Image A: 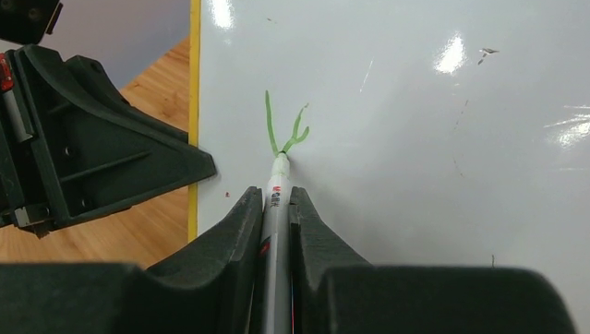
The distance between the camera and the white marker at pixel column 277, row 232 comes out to 117 millimeters.
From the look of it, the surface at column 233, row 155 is 206 millimeters from the camera.
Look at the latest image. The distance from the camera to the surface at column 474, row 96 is 152 millimeters.
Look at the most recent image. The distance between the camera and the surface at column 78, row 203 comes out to 208 millimeters.
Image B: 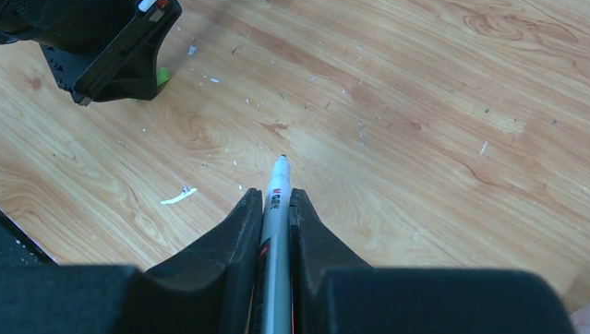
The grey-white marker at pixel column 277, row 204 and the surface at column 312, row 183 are 185 millimeters apart.
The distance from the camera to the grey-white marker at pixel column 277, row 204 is 129 millimeters.
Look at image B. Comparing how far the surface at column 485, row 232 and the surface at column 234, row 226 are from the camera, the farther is the surface at column 485, row 232.
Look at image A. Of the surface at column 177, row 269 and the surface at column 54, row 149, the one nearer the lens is the surface at column 177, row 269.
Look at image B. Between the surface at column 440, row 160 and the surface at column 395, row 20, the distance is 123 millimeters.
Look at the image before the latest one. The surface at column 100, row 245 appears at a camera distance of 406 millimeters.
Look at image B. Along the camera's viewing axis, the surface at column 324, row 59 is 331 millimeters out.
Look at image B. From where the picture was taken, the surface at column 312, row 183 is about 313 millimeters away.
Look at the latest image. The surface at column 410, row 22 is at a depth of 321 millimeters.
